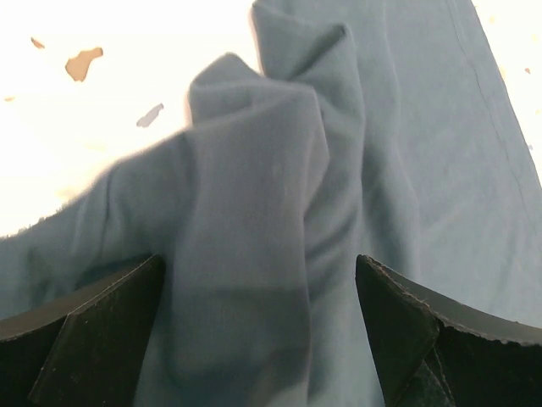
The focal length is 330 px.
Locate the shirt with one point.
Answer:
[254, 170]

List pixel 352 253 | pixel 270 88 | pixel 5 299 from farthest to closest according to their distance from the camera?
1. pixel 352 253
2. pixel 270 88
3. pixel 5 299

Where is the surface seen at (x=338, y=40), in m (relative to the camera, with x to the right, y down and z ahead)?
(0.035, -0.094, 0.187)

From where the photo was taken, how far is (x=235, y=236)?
0.484 ft

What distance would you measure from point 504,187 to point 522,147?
0.131ft

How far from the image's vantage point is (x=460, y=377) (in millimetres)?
66

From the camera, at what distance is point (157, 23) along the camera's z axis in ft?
0.499

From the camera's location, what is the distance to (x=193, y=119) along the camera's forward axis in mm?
160

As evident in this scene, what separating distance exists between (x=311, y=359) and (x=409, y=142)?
0.489ft

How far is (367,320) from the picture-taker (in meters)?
0.129

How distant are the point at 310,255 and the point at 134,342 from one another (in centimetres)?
9.6

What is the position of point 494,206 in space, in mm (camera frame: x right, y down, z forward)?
(173, 0, 258)

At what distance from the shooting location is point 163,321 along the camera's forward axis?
0.480 ft

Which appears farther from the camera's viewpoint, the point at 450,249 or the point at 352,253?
the point at 450,249

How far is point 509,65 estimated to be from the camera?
0.259 m

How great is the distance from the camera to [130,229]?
0.143m

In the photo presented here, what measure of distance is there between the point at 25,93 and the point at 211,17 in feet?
0.293

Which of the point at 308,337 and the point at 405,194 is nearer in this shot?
the point at 308,337
